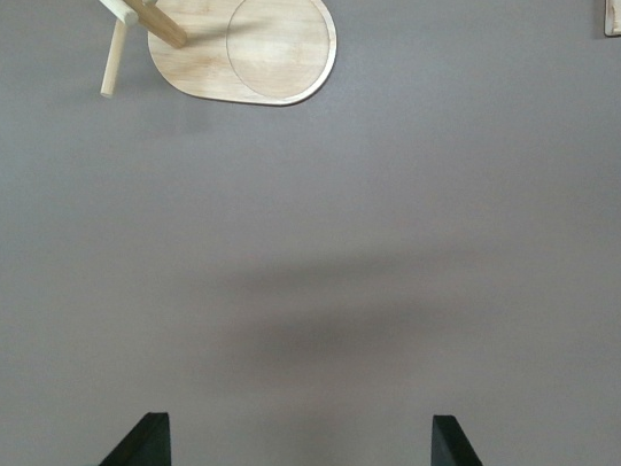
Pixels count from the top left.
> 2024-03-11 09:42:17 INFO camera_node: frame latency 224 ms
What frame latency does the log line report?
224 ms
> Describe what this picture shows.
A mostly empty grey surface is seen from above, with a light wooden stand at the top left, a bit of another wooden item at the top right corner, and two dark gripper tips at the bottom edge.
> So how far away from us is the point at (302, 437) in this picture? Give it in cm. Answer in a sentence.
The picture puts the point at (302, 437) at a depth of 61.6cm.
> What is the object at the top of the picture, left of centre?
It is a light wooden stand with a rounded base and round wooden rods.
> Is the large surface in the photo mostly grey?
Yes, it is grey.
